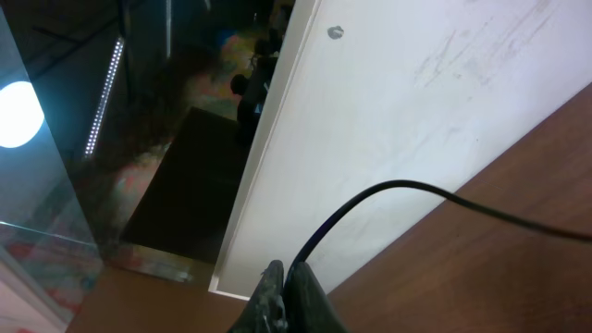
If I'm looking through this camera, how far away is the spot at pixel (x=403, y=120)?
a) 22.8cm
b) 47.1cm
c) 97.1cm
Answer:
b
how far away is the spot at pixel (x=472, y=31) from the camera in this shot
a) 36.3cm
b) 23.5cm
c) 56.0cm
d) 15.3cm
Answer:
a
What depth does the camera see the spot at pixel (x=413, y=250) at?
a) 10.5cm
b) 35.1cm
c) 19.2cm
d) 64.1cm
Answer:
d
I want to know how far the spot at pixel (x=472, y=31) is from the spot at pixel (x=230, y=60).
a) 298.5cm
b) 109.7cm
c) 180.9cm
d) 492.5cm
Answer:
a
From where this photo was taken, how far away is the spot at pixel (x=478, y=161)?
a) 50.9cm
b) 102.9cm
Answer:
a
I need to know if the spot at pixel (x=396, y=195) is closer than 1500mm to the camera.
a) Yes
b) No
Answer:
a
